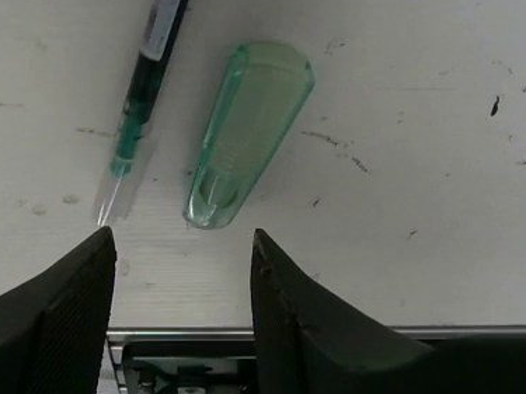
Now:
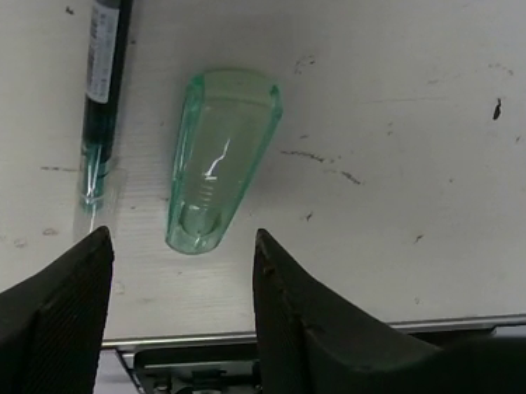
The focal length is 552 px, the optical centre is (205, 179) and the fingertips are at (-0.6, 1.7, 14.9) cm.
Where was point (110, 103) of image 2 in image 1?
[161, 62]
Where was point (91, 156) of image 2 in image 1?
[133, 115]
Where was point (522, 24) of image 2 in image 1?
[524, 25]
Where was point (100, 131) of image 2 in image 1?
[146, 90]
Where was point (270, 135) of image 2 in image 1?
[300, 105]
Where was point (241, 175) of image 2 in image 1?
[268, 145]
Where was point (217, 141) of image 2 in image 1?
[252, 107]
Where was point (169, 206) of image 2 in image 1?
[192, 176]
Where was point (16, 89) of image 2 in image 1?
[72, 44]
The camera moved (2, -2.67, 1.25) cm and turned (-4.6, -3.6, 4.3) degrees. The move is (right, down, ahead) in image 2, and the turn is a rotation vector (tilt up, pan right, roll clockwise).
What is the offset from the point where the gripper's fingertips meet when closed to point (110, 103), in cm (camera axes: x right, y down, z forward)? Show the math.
In image 1: (161, 62)
Lens distortion: small
With the camera's turn undone = (161, 62) rotated by (4.6, 3.6, -4.3) degrees = (185, 18)
Disparity in y = 18 - 103 = -85 px
Pixels from centre = 18 - 179 = -161 px
Depth = (focal length * move down - pixels from centre * move ahead) / disparity = (552 * (-2.67) - (-161) * 1.25) / (-85) = (-1473.84 - (-201.25)) / (-85) = -1272.59 / (-85) = 15.0 cm
Right of the camera = (x - centre x) * depth / focal length = (110 - 205) * 15.0 / 552 = -2.6 cm
Down from the camera = (y - centre y) * depth / focal length = (103 - 179) * 15.0 / 552 = -2.1 cm
From the fingertips = (right, down, depth) - fingertips = (-2.6, -2.1, 15.0) - (-0.6, 1.7, 14.9) = (-2.0, -3.8, 0.1) cm
Is that point where the fingertips would close? no
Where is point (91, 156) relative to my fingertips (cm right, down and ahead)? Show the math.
In image 1: (133, 115)
Lens distortion: small
With the camera's turn undone = (133, 115) rotated by (4.6, 3.6, -4.3) degrees = (161, 75)
Disparity in y = 75 - 156 = -81 px
Pixels from centre = 75 - 179 = -104 px
Depth = (focal length * move down - pixels from centre * move ahead) / disparity = (552 * (-2.67) - (-104) * 1.25) / (-81) = (-1473.84 - (-130)) / (-81) = -1343.84 / (-81) = 16.6 cm
Right of the camera = (x - centre x) * depth / focal length = (91 - 205) * 16.6 / 552 = -3.4 cm
Down from the camera = (y - centre y) * depth / focal length = (156 - 179) * 16.6 / 552 = -0.7 cm
From the fingertips = (right, down, depth) - fingertips = (-3.4, -0.7, 16.6) - (-0.6, 1.7, 14.9) = (-2.8, -2.4, 1.7) cm
Is that point where the fingertips would close? no
